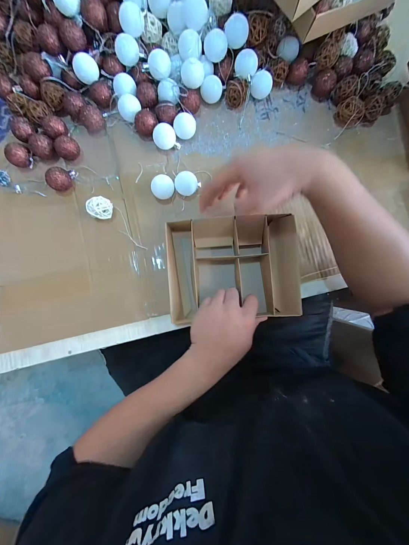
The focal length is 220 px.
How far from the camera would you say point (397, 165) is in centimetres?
41.3

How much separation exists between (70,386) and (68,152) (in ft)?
3.64

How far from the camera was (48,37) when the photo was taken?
35.4 centimetres

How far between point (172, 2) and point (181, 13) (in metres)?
0.02

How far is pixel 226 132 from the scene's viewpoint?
41.3 centimetres

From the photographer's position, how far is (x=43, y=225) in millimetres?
399

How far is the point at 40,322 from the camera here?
0.39 meters

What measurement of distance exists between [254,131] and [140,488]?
53.9cm

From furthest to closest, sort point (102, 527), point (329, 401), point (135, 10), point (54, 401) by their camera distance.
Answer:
point (54, 401) > point (135, 10) > point (329, 401) > point (102, 527)

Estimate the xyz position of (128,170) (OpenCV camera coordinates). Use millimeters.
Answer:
(-138, -185, 402)

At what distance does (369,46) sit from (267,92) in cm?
20.1

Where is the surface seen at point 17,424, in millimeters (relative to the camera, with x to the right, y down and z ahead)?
(-900, 728, 1070)

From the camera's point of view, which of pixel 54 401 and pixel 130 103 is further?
pixel 54 401

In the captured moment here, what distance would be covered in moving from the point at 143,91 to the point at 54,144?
179mm

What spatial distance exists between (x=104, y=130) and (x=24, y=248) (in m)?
0.26

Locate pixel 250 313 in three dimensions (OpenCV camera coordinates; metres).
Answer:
(0.068, 0.061, 0.329)

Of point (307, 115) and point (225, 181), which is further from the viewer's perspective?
point (307, 115)

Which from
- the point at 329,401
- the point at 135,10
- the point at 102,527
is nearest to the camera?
the point at 102,527

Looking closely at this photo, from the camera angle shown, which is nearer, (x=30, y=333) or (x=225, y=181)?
(x=225, y=181)

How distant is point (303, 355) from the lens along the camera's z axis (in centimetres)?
46.2

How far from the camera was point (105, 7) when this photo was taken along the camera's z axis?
14.11 inches

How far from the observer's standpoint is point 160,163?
406 mm

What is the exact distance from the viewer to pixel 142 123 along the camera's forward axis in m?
0.38
